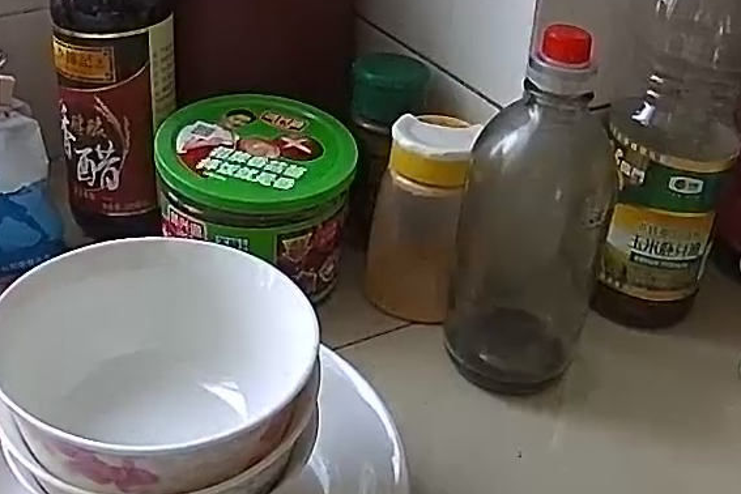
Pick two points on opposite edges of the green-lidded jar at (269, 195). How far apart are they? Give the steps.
Real span ≈ 9.6 cm
Edges: (155, 177), (345, 208)
Apparent span = √((345 − 155)² + (208 − 177)²) = 193 px
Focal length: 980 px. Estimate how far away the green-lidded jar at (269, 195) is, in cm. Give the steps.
Depth = focal length × real span / apparent span = 980 × 9.6 / 193 = 48.7 cm
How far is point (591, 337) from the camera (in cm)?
50.2
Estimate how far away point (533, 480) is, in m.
0.415
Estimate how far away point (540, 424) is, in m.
0.445
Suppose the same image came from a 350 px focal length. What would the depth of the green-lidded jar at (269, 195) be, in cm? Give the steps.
Depth = focal length × real span / apparent span = 350 × 9.6 / 193 = 17.4 cm
